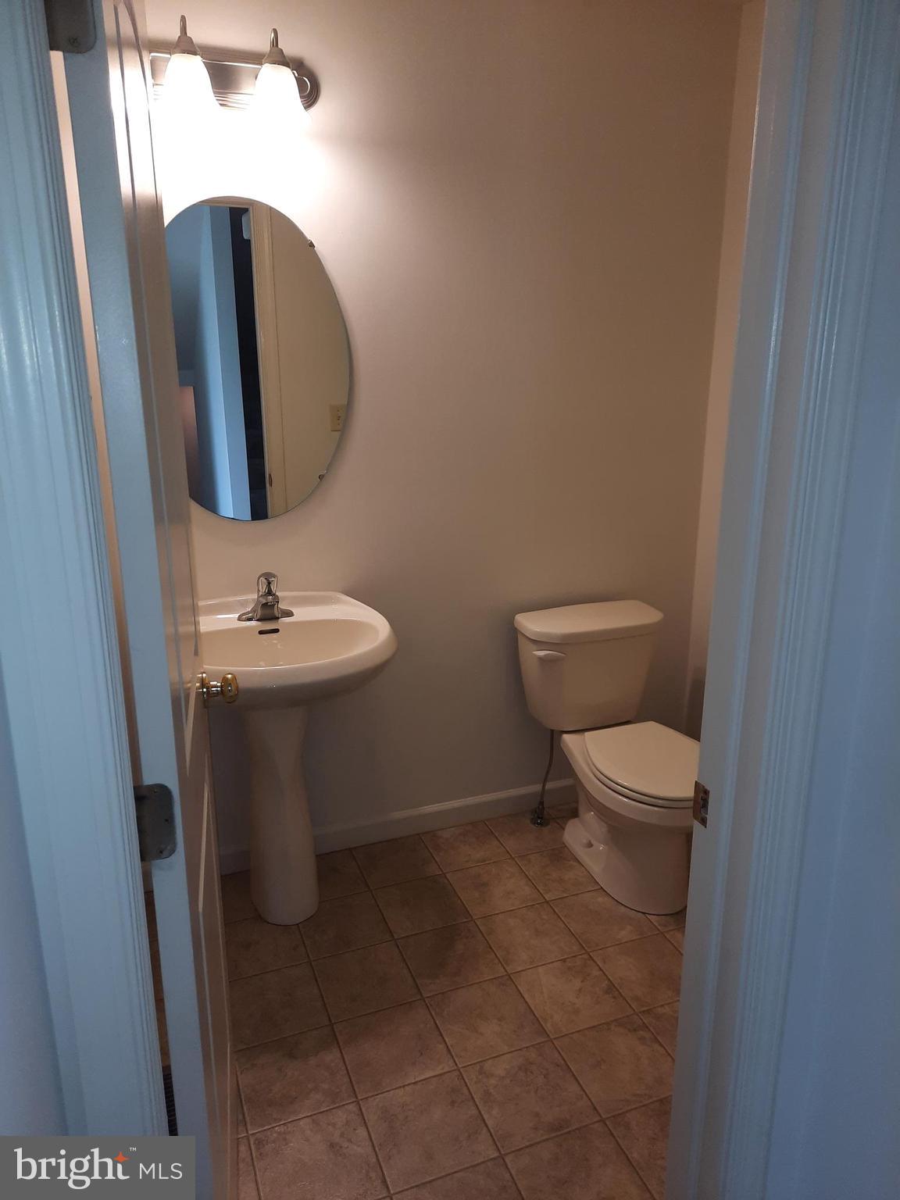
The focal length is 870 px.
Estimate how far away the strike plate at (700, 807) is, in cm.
118.9
